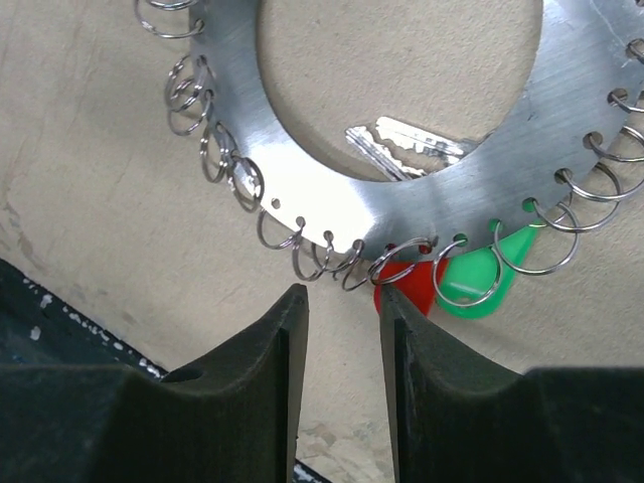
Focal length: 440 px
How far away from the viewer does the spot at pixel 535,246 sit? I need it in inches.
It's about 5.3 inches away.
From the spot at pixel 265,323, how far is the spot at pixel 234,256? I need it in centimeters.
Roughly 8.4 centimeters in a straight line.
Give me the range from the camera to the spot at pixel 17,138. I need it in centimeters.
It's about 22.0 centimeters away.
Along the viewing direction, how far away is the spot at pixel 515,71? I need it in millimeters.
121 millimeters or so.
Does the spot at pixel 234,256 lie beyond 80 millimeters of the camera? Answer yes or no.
Yes
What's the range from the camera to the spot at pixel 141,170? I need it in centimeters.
Estimated at 19.3 centimeters.
